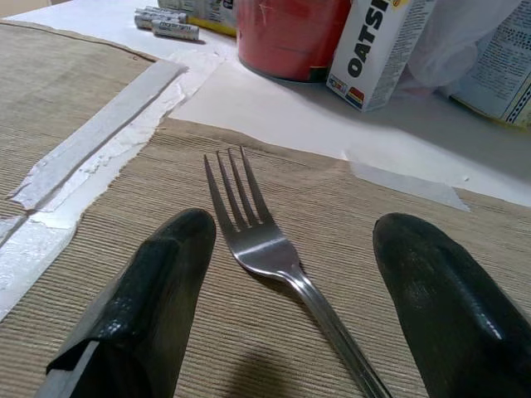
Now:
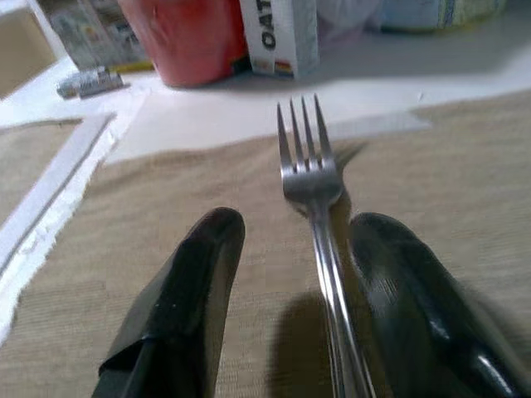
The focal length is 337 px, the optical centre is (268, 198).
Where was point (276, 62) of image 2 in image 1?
[352, 89]
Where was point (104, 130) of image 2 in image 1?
[175, 81]
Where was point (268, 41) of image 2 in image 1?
[354, 68]
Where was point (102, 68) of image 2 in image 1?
[183, 14]
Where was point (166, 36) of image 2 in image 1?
[265, 21]
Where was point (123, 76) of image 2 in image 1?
[200, 31]
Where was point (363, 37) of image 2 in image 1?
[430, 98]
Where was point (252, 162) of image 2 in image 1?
[310, 176]
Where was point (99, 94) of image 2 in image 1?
[173, 39]
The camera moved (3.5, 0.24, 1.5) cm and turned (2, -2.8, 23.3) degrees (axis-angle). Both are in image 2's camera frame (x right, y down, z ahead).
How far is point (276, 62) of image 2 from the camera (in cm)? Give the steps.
Same point in image 1: (352, 89)
Lens distortion: small
With the camera's turn undone = (352, 89) rotated by (-2, 2.8, -23.3) degrees = (320, 73)
Parallax in x = 320 - 276 = 44 px
Pixels from centre = 320 - 268 = 52 px
Depth = (focal length × move right - pixels from centre × move ahead) / parallax = (337 × 3.5 - 52 × 1.5) / 44 = (1179.5 - 78) / 44 = 1101.5 / 44 = 25.0 cm
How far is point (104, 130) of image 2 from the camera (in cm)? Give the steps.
Same point in image 1: (175, 81)
Lens distortion: small
With the camera's turn undone = (175, 81) rotated by (-2, 2.8, -23.3) degrees = (158, 137)
Parallax in x = 158 - 104 = 54 px
Pixels from centre = 158 - 268 = -110 px
Depth = (focal length × move right - pixels from centre × move ahead) / parallax = (337 × 3.5 - (-110) × 1.5) / 54 = (1179.5 - (-165)) / 54 = 1344.5 / 54 = 24.9 cm
